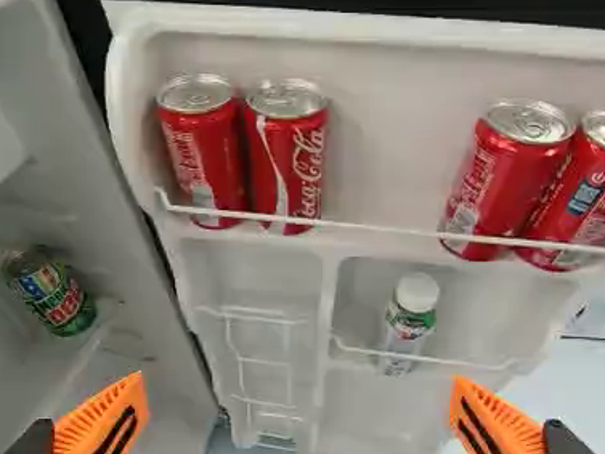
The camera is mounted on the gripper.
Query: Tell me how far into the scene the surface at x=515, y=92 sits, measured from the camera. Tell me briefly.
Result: 275 mm or so.
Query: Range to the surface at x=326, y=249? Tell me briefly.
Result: Somewhere near 325 mm.
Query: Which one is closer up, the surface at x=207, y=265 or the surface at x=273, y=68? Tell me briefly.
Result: The surface at x=273, y=68, by the look of it.
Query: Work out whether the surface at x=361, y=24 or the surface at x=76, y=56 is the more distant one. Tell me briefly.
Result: The surface at x=76, y=56 is further.
